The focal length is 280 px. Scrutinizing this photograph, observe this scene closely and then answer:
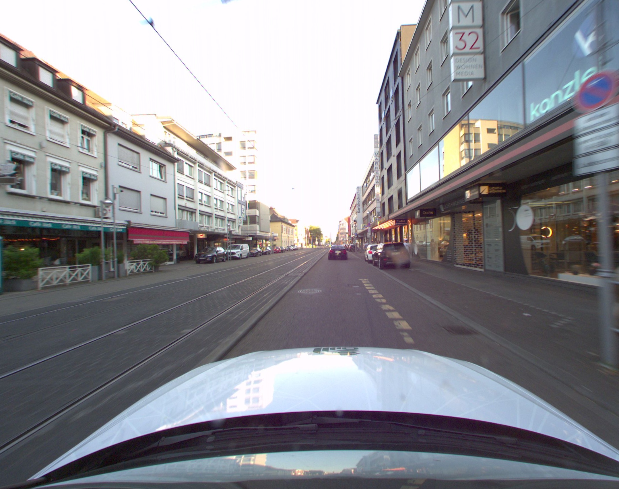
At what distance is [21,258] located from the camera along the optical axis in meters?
12.7

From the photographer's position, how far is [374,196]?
4418 cm

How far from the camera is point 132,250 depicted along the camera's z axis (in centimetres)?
2401

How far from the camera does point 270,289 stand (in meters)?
9.29

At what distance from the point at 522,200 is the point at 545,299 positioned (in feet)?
18.3

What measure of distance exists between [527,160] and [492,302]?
12.8 ft

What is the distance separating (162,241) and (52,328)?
21.0m

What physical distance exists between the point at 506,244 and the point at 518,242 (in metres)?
0.44

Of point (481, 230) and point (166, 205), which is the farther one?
point (166, 205)

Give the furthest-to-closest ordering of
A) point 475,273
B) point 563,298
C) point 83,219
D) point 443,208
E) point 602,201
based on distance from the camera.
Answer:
point 83,219, point 443,208, point 475,273, point 602,201, point 563,298

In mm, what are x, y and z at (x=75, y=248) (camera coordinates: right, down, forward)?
(-16189, 264, 20928)

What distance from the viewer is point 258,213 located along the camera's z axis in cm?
6198

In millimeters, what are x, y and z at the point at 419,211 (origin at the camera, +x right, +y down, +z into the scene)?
(6713, -1947, 16233)

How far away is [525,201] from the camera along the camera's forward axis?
1014 cm

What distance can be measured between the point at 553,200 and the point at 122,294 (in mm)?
17319

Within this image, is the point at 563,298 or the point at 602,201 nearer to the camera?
the point at 563,298

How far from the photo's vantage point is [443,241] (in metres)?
23.0

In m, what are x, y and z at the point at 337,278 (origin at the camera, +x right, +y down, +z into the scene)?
(1.32, 1.49, 12.30)

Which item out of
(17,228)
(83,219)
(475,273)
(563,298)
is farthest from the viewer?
(83,219)

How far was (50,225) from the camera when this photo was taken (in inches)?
614

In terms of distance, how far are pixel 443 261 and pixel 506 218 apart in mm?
6701

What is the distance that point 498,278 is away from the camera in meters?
9.73
